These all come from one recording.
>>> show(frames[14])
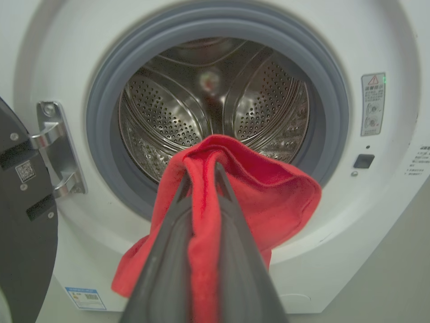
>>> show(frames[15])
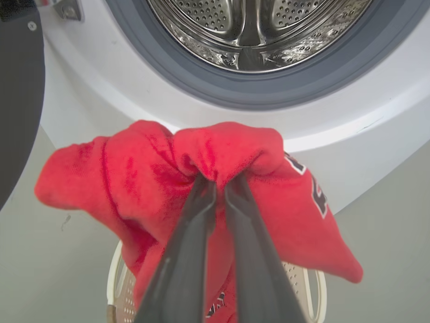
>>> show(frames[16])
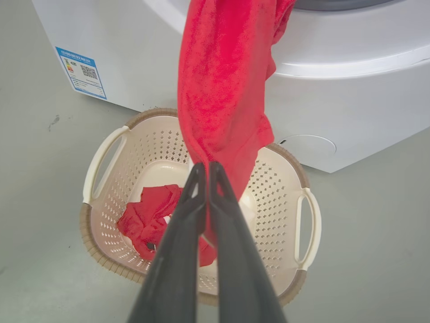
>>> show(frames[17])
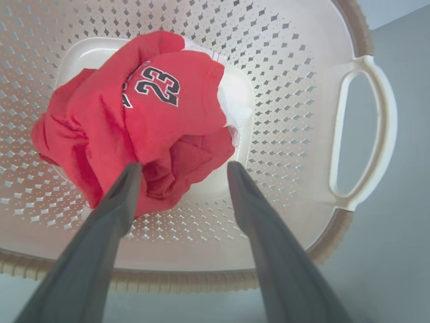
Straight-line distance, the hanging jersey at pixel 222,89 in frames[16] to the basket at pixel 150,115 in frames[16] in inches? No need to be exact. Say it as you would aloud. nine inches
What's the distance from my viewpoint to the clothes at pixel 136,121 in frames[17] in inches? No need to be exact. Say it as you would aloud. six inches
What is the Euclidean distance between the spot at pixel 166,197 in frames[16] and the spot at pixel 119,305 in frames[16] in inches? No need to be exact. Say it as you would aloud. eight inches
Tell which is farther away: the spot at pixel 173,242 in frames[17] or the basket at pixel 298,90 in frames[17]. the basket at pixel 298,90 in frames[17]
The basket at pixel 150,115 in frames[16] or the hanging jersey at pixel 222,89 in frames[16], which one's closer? the hanging jersey
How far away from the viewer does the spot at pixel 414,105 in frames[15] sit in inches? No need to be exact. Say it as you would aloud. eleven inches
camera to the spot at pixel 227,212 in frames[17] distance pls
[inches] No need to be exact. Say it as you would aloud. ten inches
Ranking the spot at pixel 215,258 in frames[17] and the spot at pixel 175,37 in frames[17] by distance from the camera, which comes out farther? the spot at pixel 175,37 in frames[17]
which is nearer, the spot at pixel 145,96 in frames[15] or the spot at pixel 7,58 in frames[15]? the spot at pixel 7,58 in frames[15]
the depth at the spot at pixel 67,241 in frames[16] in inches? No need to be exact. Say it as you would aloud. fifteen inches
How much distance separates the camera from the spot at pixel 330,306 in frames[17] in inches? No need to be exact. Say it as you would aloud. two inches
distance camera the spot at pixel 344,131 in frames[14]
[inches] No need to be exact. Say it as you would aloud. eleven inches
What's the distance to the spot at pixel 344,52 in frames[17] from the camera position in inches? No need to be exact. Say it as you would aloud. eight inches
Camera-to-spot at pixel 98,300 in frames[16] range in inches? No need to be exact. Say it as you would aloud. fourteen inches
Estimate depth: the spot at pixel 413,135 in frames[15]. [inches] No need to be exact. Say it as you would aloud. twelve inches
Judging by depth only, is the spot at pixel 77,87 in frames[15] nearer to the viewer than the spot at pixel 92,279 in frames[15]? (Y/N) Y
